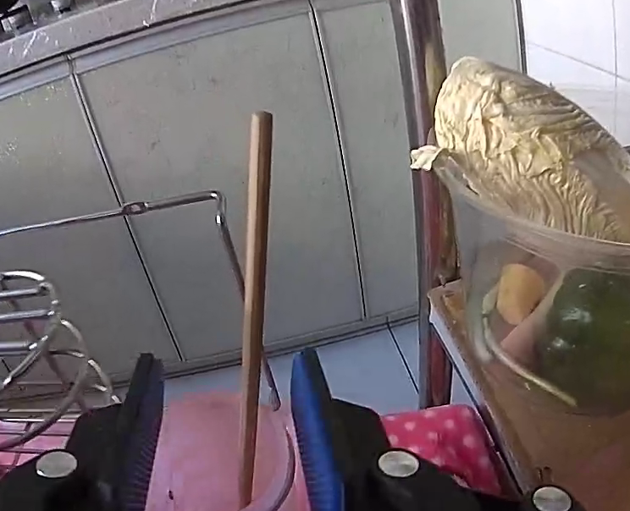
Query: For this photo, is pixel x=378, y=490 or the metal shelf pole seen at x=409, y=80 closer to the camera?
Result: pixel x=378, y=490
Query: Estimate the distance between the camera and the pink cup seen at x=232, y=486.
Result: approximately 17.4 centimeters
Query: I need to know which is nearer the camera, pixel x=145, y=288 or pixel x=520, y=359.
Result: pixel x=520, y=359
